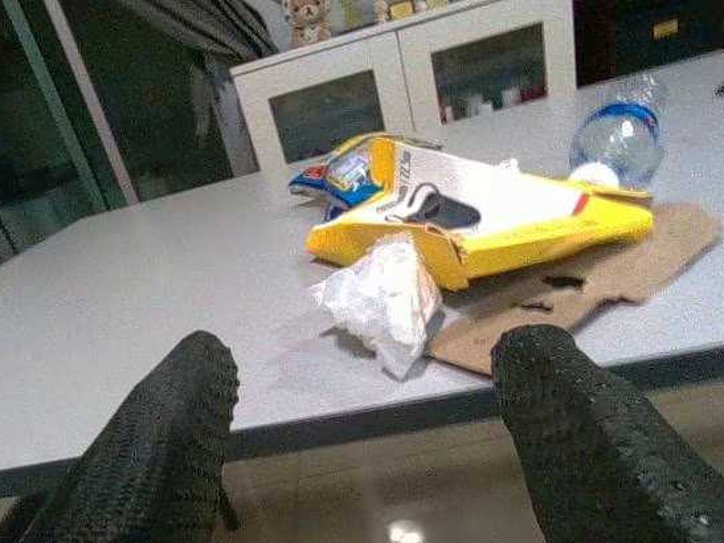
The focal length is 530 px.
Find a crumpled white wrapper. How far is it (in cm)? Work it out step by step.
Position in the image: (383, 296)
Edge pixels: (353, 335), (433, 282)
Span in pixels = sqrt((433 - 353)**2 + (335 - 282)**2) = 96 px
Physical span ~ 4.6 cm
Distance from the camera = focal length * physical span / span in pixels = 530 * 4.6 / 96 = 25.4 cm
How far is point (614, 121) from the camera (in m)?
0.364
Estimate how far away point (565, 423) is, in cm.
7.6
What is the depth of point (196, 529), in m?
0.073
